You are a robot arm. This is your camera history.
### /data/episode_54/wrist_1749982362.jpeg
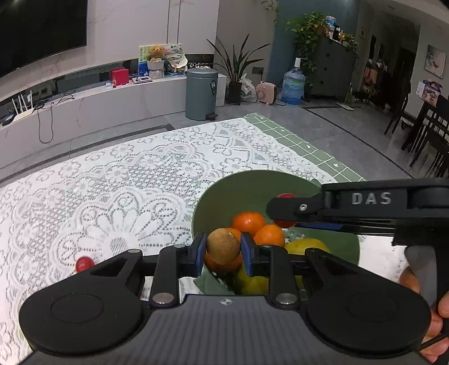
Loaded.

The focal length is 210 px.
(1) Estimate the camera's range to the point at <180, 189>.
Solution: The camera is 0.366 m from the point at <180, 189>.
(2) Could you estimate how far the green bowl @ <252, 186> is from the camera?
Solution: The camera is 0.295 m from the green bowl @ <252, 186>.
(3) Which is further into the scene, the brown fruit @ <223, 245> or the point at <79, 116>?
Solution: The point at <79, 116> is the farther one.
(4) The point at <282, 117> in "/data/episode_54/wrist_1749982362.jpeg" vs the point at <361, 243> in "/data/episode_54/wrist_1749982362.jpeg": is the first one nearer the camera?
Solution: no
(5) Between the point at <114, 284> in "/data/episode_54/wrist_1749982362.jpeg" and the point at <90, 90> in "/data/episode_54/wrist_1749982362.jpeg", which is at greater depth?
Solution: My answer is the point at <90, 90> in "/data/episode_54/wrist_1749982362.jpeg".
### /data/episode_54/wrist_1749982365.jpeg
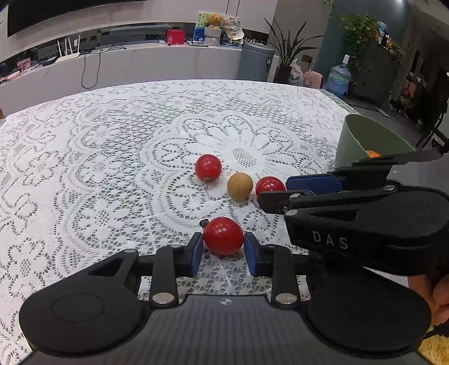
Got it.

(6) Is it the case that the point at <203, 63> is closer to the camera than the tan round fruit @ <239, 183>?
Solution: no
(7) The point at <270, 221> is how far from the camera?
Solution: I'd estimate 0.201 m.
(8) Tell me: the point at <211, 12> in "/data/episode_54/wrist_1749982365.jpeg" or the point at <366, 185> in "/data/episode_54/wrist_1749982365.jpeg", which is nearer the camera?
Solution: The point at <366, 185> in "/data/episode_54/wrist_1749982365.jpeg".
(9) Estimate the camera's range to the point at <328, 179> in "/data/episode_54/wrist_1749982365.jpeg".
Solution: The point at <328, 179> in "/data/episode_54/wrist_1749982365.jpeg" sits about 0.150 m away.
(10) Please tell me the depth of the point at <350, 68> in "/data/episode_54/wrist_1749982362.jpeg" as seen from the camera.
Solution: 2.578 m.
